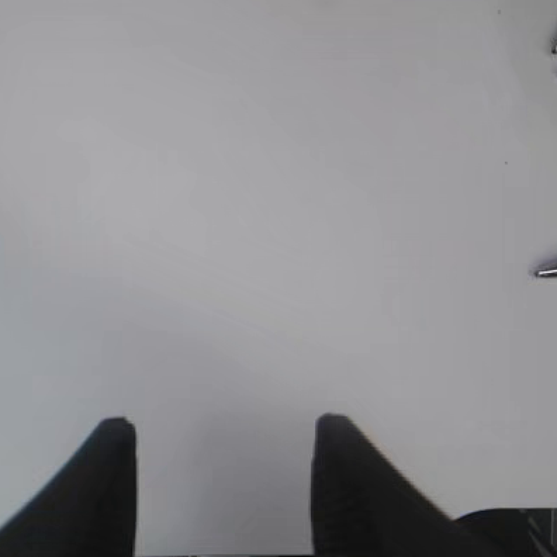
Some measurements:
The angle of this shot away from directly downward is 10 degrees.
